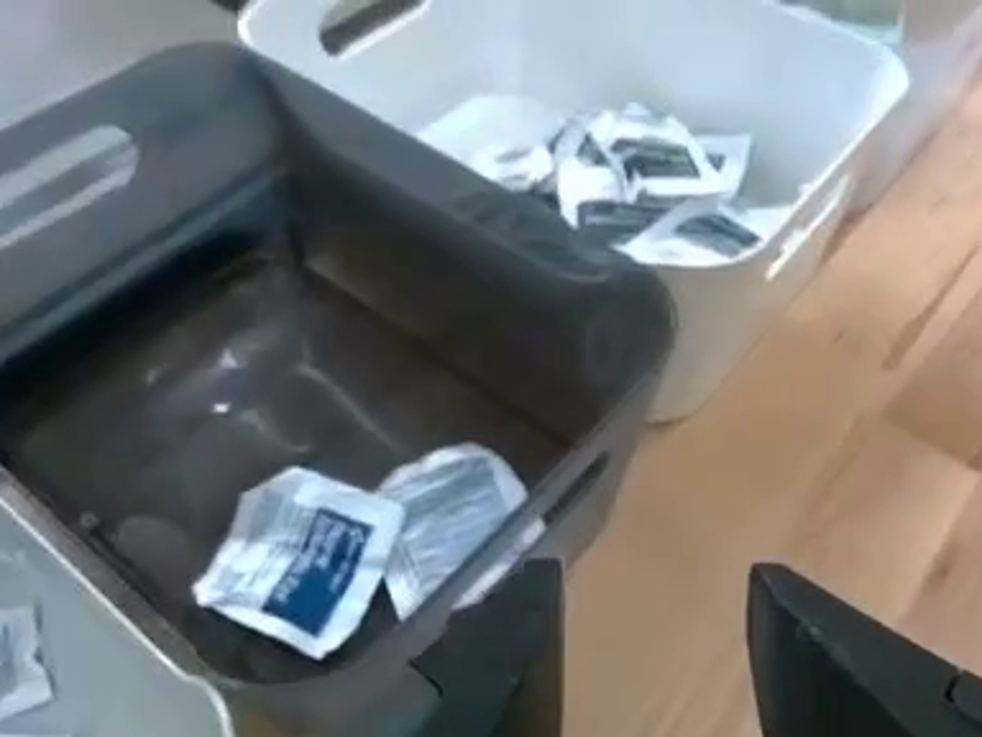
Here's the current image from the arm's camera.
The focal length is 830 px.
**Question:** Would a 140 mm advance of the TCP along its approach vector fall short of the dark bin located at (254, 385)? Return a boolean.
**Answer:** true

